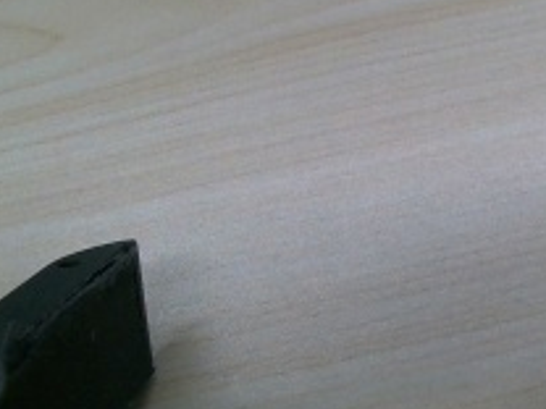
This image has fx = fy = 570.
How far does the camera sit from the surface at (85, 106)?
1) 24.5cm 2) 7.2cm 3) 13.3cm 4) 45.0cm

3) 13.3cm

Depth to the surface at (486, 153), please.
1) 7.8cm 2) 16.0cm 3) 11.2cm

3) 11.2cm

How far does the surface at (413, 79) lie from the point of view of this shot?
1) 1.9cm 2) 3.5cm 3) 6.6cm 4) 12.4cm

4) 12.4cm

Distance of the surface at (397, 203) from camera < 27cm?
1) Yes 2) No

1) Yes

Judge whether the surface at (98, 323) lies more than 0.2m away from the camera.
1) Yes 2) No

2) No

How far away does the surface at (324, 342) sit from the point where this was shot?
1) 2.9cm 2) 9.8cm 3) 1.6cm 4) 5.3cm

2) 9.8cm

